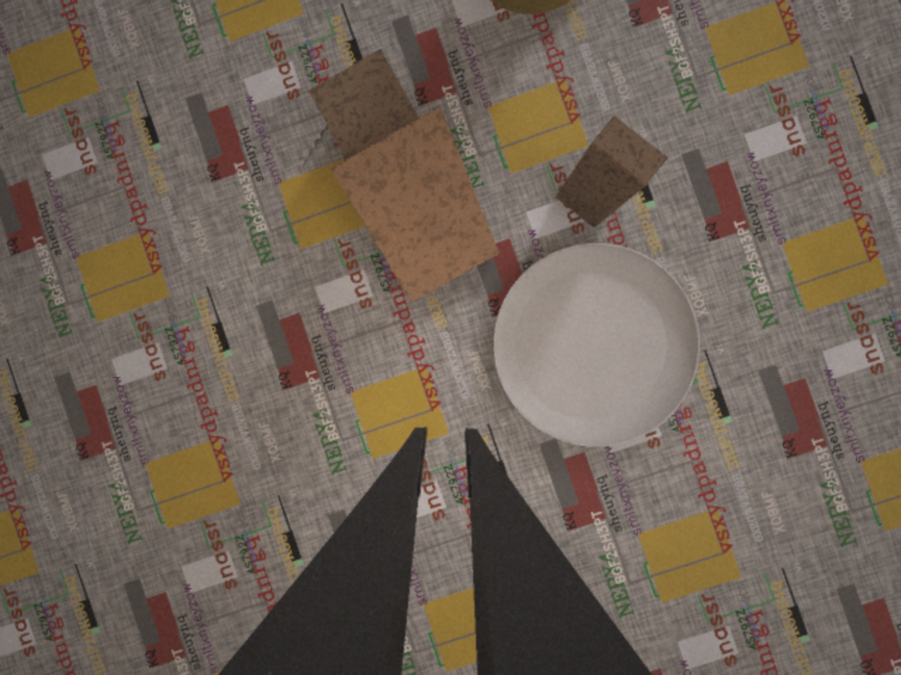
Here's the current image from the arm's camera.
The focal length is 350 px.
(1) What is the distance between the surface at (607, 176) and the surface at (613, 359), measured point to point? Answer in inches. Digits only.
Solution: 4.5
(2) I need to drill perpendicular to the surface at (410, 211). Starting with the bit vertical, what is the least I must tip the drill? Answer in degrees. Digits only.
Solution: 32
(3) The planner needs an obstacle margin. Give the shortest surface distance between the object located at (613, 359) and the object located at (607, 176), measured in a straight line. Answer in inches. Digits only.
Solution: 0.5
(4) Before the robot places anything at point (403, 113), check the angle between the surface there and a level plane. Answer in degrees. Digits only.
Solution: 0
